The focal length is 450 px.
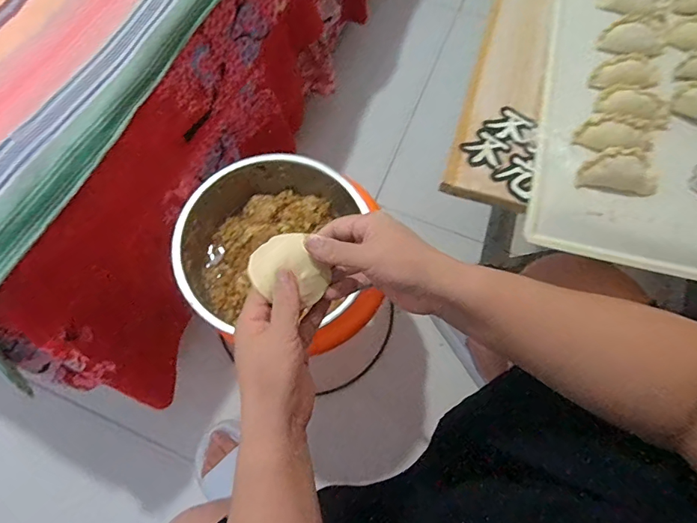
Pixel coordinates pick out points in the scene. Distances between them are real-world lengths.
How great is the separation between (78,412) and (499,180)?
2.636ft

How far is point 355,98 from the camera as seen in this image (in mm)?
1530

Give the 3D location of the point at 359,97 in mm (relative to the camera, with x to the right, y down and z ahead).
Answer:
(36, -554, 1524)

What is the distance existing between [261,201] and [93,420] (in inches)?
21.20

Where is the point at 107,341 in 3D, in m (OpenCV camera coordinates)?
(-0.311, 0.103, 0.566)

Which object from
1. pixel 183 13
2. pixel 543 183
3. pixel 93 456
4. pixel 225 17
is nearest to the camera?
pixel 543 183

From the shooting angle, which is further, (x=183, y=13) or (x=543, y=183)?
(x=183, y=13)

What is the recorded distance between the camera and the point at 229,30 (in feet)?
2.030

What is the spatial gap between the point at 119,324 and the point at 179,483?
14.49 inches

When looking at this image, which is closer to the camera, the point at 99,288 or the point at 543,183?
the point at 543,183

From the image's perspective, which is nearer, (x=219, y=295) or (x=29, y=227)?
(x=29, y=227)

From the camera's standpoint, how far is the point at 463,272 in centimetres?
34.9

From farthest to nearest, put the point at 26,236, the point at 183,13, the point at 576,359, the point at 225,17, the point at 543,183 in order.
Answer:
the point at 225,17
the point at 183,13
the point at 26,236
the point at 543,183
the point at 576,359

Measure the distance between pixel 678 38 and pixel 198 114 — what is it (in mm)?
547

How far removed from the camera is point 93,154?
0.476 m

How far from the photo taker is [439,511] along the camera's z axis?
471 millimetres

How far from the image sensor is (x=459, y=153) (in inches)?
15.39

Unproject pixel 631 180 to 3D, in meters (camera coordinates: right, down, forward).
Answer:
(0.224, -0.065, 0.371)

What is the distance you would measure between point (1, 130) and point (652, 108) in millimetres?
641

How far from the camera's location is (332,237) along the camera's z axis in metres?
0.377

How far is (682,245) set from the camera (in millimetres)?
363

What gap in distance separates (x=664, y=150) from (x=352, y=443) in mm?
744

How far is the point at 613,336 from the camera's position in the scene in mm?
328
